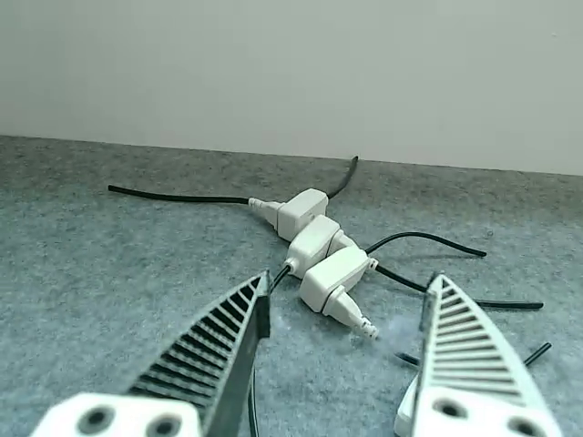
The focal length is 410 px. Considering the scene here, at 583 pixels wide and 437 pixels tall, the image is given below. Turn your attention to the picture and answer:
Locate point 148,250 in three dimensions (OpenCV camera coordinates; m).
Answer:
(-0.109, 0.024, 0.314)

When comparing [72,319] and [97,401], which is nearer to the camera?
[97,401]

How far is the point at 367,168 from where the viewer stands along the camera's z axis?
1.529 feet

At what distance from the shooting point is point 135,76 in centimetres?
41.4

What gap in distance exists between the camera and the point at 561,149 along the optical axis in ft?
1.615

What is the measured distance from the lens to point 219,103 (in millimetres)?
435

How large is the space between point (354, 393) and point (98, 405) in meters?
0.190

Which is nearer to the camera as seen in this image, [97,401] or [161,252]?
[97,401]

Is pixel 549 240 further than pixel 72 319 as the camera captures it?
Yes

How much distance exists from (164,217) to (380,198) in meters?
0.210

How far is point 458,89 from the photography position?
1.454 feet

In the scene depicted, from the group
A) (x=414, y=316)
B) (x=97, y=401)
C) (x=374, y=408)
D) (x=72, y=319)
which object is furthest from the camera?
(x=414, y=316)

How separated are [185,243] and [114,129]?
0.645 feet

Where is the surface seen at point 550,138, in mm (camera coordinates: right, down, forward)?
(304, -94, 483)

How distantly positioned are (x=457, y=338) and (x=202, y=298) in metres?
0.216

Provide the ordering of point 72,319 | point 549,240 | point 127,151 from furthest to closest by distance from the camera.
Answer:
point 127,151 > point 549,240 > point 72,319

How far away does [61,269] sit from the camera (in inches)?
11.34

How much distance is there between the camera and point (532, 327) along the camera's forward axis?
0.291 metres

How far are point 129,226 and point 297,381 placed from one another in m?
0.189

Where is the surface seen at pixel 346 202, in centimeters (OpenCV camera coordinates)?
(5.4, -1.6, 40.2)

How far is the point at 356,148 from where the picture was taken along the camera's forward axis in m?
0.475

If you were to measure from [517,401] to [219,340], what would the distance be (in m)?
0.061

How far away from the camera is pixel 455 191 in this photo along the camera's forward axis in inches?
17.49
